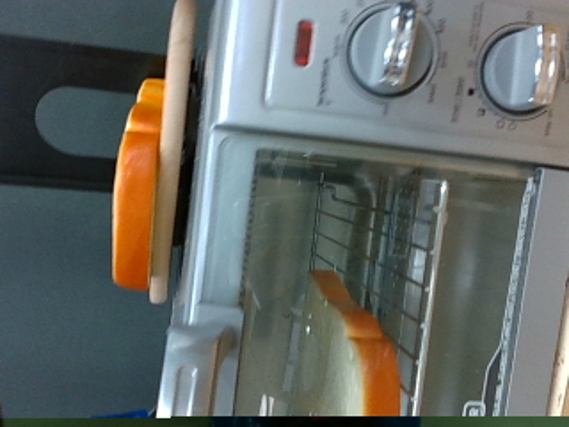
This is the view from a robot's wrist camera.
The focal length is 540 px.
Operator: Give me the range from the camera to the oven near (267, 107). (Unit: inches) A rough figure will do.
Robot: Roughly 10 inches.
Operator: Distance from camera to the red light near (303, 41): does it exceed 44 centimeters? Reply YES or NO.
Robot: NO.
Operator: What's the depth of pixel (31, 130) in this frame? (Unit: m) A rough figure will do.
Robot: Roughly 0.40 meters.
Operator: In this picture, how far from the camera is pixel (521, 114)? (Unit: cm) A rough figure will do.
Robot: Roughly 25 centimeters.
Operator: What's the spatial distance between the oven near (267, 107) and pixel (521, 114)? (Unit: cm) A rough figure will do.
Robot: Roughly 12 centimeters.
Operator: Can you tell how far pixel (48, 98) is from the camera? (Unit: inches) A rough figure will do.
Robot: Roughly 20 inches.
